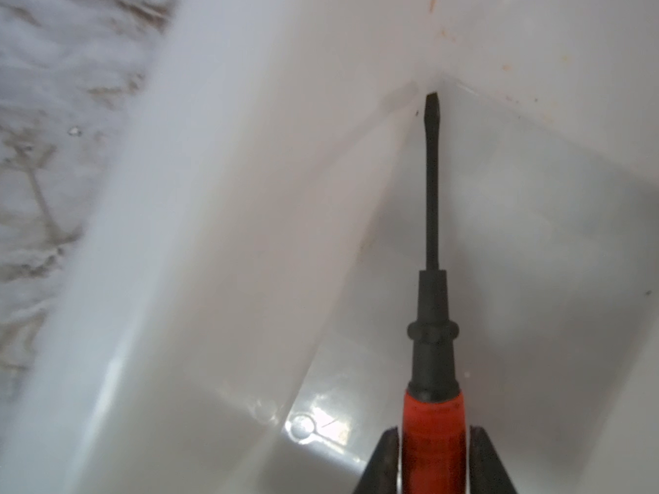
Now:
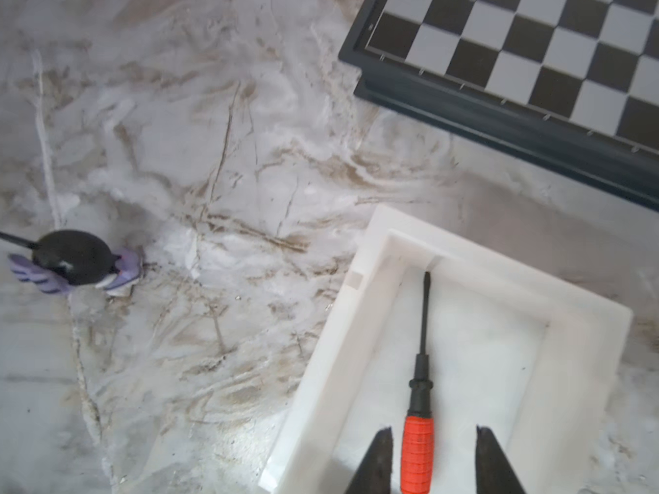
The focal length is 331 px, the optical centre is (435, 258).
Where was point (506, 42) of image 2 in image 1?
out of view
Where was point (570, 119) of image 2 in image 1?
out of view
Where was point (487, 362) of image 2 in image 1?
[580, 277]
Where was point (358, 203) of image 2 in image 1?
out of view
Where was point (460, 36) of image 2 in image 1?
out of view
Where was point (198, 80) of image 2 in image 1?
out of view
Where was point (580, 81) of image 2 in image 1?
out of view
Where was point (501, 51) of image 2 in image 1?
out of view
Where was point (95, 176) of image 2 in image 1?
out of view
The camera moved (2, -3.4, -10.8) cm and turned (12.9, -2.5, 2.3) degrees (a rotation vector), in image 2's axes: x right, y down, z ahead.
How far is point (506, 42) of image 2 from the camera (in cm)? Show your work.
In image 1: out of view, so can't triangulate
Depth ≈ 21.0 cm
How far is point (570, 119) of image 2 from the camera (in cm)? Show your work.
In image 1: out of view, so can't triangulate
Depth ≈ 19.9 cm
